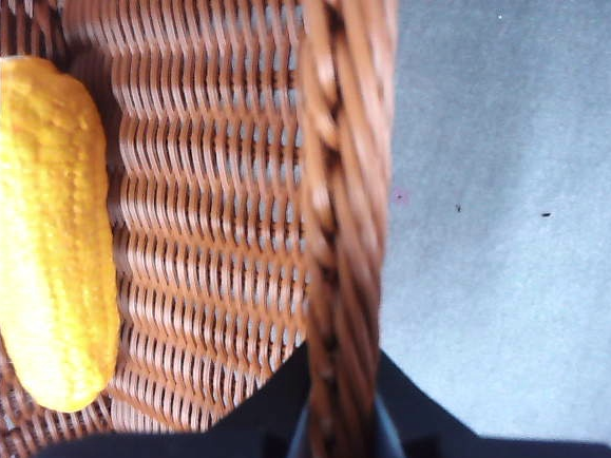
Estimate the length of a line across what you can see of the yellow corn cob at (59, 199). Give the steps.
True size: about 13.7 cm
Edge pixels: (59, 72), (59, 411)
Apparent size = 411 - 72 = 339 px
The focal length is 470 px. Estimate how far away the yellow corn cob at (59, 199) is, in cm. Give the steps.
Distance from the camera = focal length * true size / apparent size = 470 * 13.7 / 339 = 19.0 cm
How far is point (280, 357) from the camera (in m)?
0.178
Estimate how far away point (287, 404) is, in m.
0.088
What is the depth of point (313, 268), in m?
0.093
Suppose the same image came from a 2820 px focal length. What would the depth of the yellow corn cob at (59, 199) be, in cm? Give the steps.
Distance from the camera = focal length * true size / apparent size = 2820 * 13.7 / 339 = 114.0 cm
